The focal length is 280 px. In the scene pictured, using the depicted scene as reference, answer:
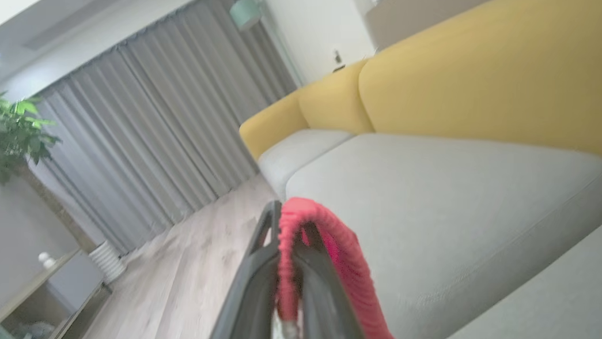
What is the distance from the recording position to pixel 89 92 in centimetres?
306.7

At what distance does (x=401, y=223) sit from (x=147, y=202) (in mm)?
3504

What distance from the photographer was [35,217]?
2441mm

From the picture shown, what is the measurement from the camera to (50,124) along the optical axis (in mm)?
2693

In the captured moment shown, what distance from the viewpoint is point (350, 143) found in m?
1.484

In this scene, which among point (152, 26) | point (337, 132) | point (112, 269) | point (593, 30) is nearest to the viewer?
point (593, 30)

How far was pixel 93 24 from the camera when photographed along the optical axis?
9.626 ft

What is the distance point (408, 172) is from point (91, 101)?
11.783ft

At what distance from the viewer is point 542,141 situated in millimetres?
743

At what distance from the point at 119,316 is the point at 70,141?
7.522 feet

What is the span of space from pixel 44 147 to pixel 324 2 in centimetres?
265.4

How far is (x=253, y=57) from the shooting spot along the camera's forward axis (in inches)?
137.32

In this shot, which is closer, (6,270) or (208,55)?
(6,270)

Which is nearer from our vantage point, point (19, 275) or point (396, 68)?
point (396, 68)

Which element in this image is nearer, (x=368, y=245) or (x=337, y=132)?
(x=368, y=245)

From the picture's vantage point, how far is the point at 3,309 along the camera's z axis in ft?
5.061

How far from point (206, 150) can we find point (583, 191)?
135.44 inches

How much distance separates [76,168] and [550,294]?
4.084 meters

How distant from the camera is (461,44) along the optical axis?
857 mm

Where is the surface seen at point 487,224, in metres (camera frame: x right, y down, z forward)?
(0.364, 0.108, 0.554)

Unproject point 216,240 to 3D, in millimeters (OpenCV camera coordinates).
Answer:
(-701, 588, 2254)

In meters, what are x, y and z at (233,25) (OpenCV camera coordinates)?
(-0.808, -1.710, 3.380)

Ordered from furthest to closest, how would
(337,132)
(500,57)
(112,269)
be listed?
(112,269) → (337,132) → (500,57)
